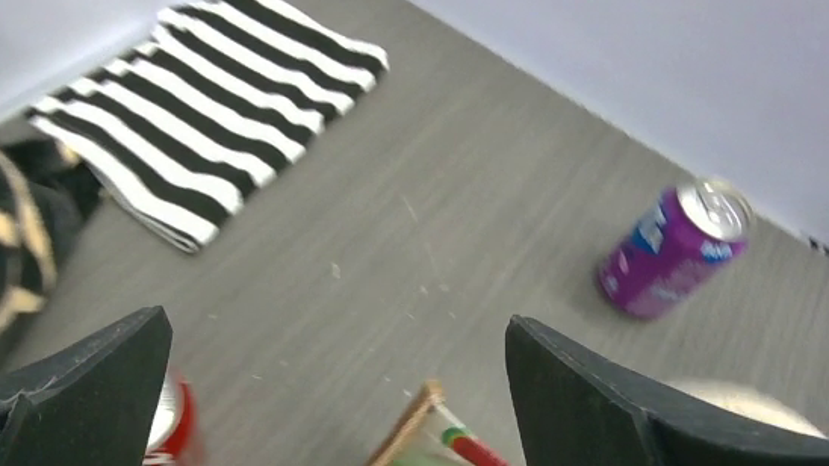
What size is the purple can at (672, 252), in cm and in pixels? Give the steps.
True span ≈ 11.7 cm
Endpoints: (619, 306), (734, 191)
Span in the image = √((734 - 619)² + (306 - 191)²) = 163 px
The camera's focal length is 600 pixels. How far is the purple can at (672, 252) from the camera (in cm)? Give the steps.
Distance = focal length × true span / span in the image = 600 × 11.7 / 163 = 43.1 cm
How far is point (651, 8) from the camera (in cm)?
56.3
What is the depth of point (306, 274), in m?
0.466
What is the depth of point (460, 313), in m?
0.464
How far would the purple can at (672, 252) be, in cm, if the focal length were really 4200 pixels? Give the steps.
Distance = focal length × true span / span in the image = 4200 × 11.7 / 163 = 301.5 cm
